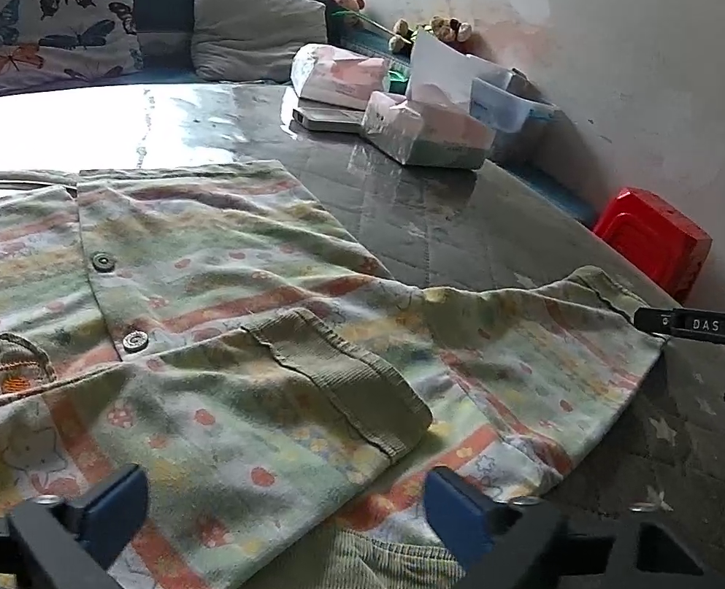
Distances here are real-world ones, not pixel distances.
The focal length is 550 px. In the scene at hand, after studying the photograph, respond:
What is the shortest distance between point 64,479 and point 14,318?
0.10m

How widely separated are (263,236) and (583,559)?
29.4 cm

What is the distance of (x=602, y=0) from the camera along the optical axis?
1604 millimetres

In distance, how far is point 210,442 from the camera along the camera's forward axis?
187mm

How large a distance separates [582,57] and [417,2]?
0.84 metres

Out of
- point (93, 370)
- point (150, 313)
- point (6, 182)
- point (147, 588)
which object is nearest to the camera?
point (147, 588)

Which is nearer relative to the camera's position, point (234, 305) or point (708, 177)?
point (234, 305)

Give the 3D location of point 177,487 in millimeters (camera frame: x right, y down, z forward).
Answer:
(-62, 65, 169)

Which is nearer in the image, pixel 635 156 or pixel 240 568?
pixel 240 568

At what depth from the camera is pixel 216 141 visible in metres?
0.47

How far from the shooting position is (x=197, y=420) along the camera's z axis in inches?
7.68

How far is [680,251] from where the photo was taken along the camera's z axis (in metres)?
1.30

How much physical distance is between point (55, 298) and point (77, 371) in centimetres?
5.8

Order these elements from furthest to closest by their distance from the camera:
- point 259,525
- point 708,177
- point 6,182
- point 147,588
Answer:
1. point 708,177
2. point 6,182
3. point 259,525
4. point 147,588

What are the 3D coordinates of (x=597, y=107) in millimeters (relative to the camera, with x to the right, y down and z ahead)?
(848, -669, 1732)

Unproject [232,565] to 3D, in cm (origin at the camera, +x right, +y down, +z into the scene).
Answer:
(-3.9, 8.5, 15.2)

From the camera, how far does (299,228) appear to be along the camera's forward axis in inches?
14.03

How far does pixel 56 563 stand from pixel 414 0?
2559 mm

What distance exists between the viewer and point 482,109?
176.7 centimetres

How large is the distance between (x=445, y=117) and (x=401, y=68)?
1.68 m

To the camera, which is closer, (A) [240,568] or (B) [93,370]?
(A) [240,568]

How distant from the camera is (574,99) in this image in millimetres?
1786

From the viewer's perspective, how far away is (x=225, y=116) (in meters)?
0.53
